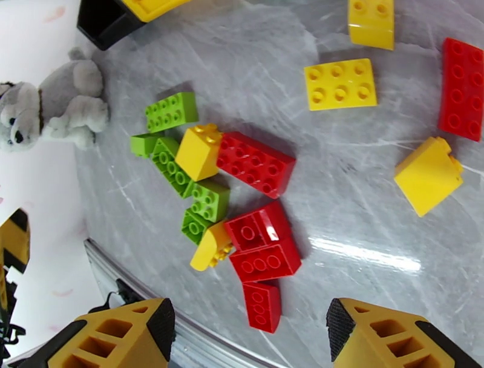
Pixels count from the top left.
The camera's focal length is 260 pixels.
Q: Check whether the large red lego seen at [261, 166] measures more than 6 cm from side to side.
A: No
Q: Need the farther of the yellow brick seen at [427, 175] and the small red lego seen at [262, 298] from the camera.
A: The small red lego sits farther back.
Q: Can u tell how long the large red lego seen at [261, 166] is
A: My estimate is 6.2 cm.
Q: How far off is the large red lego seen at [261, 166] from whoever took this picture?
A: Its depth is about 20.2 cm.
